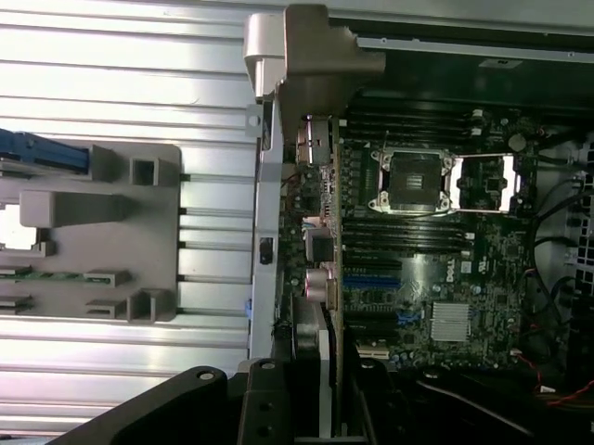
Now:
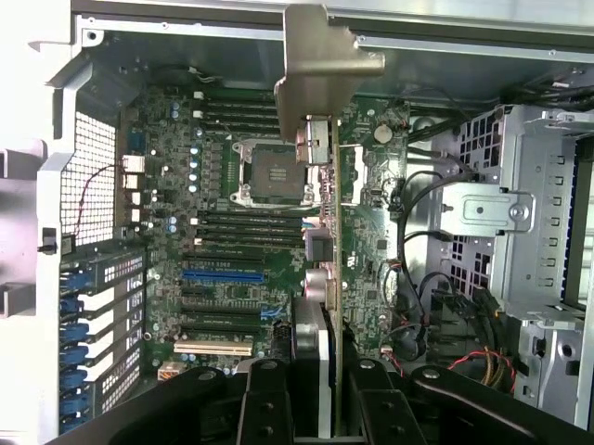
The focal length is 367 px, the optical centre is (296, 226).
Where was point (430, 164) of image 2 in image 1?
[555, 171]
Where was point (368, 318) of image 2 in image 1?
[497, 321]
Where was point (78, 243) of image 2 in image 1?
hidden
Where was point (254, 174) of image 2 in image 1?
[392, 182]
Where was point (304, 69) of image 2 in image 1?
moved
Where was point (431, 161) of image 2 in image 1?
[556, 169]
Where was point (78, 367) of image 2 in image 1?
hidden
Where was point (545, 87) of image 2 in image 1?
out of view
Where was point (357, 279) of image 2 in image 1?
[488, 284]
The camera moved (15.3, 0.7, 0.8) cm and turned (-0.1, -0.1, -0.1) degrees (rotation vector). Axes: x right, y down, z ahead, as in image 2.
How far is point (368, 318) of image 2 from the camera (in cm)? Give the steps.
Match in image 1: (497, 321)
Lens distortion: small
With the camera's turn undone = (497, 321) rotated by (0.1, 0.1, 0.1) degrees = (498, 321)
Disparity in x = 498 - 368 = 130 px
Pixels from centre = 498 - 296 = 202 px
Depth = (focal length * move right - pixels from centre * move ahead) / disparity = (367 * 15.3 - 202 * 0.8) / 130 = (5615.1 - 161.6) / 130 = 5453.5 / 130 = 42.0 cm
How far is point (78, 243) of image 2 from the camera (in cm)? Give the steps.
Match in image 1: hidden, so can't triangulate
Depth ~ 30.4 cm
